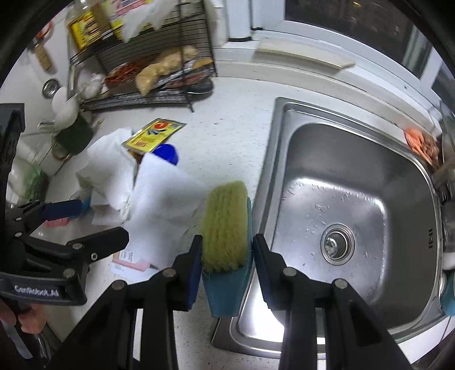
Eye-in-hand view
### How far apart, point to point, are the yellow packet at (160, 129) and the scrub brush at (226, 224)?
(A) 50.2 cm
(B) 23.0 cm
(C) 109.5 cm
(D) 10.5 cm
(B) 23.0 cm

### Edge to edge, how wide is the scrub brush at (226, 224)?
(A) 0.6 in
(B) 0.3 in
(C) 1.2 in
(C) 1.2 in

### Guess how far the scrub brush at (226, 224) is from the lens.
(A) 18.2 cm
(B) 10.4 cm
(B) 10.4 cm

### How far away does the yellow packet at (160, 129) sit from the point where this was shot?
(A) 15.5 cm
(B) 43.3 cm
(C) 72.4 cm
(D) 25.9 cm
(D) 25.9 cm

